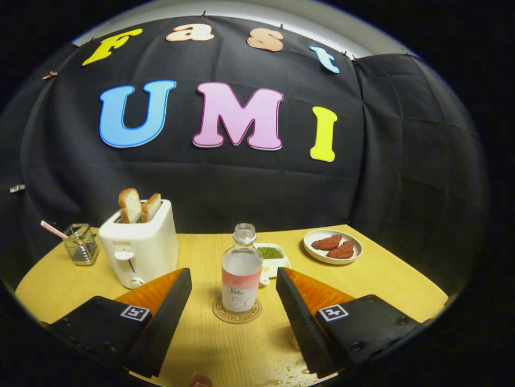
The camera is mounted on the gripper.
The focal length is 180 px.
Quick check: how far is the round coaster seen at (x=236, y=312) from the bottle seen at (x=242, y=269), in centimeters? 12.6
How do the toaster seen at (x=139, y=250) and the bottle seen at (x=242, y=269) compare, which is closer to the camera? bottle
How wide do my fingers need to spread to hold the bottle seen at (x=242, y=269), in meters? 0.053
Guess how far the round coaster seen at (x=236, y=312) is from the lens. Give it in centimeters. 24.5
